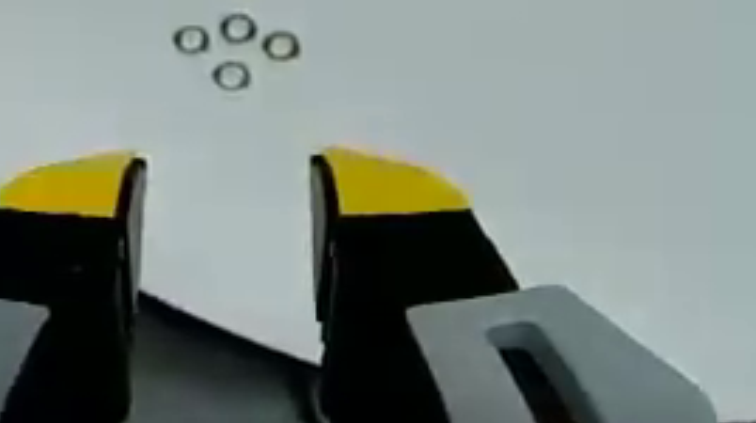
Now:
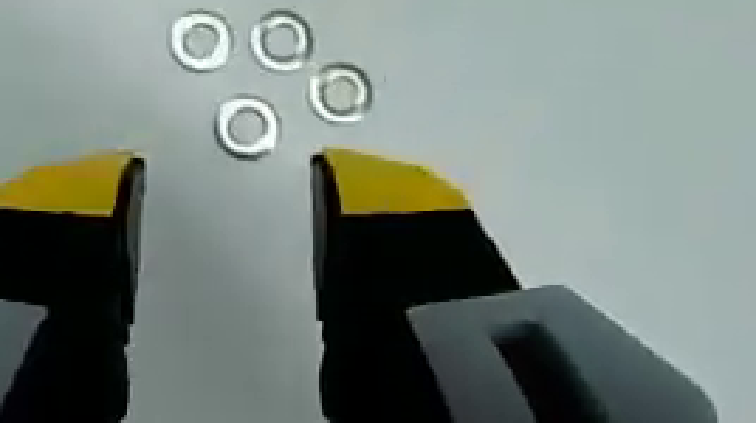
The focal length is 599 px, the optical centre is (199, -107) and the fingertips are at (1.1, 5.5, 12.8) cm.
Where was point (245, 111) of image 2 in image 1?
[223, 68]
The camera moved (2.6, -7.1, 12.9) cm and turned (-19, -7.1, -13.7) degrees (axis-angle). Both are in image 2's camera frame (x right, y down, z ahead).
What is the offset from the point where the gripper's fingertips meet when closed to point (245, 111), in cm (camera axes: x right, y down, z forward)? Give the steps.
In image 1: (223, 68)
Lens distortion: small
Without the rotation = (223, 68) rotated by (19, 7.1, 13.7) degrees = (278, -124)
Shift in y = -124 - 111 = -235 px
Pixels from centre = -124 - (-107) = -17 px
Depth = (focal length * move down - pixels from centre * move ahead) / shift = (599 * (-7.1) - (-17) * 12.9) / (-235) = (-4252.9 - (-219.3)) / (-235) = -4033.6 / (-235) = 17.2 cm
Right of the camera: about 1.4 cm
Down from the camera: about 6.5 cm
Offset = (right, down, depth) - fingertips = (1.4, 6.5, 17.2) - (1.1, 5.5, 12.8) = (0.3, 1.0, 4.4) cm
Would the fingertips close on that exact spot? no
